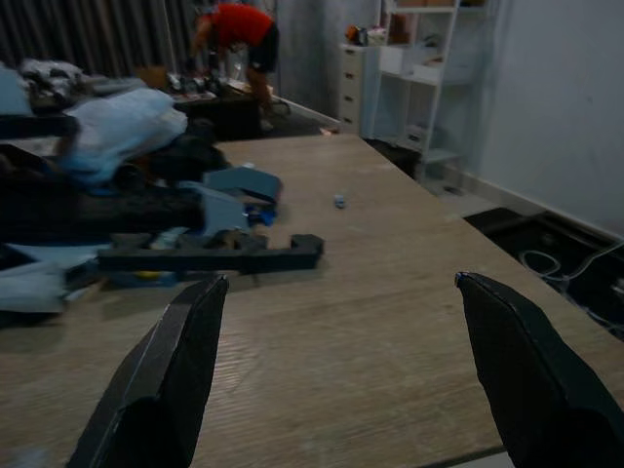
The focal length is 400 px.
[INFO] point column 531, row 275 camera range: 36.4 centimetres.
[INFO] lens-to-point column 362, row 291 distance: 35.5 centimetres.
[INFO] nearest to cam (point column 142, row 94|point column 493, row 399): Point column 493, row 399.
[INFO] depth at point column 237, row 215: 43.7 centimetres.
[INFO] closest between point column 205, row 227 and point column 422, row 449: Point column 422, row 449.
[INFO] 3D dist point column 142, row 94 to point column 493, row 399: 53.4 centimetres.
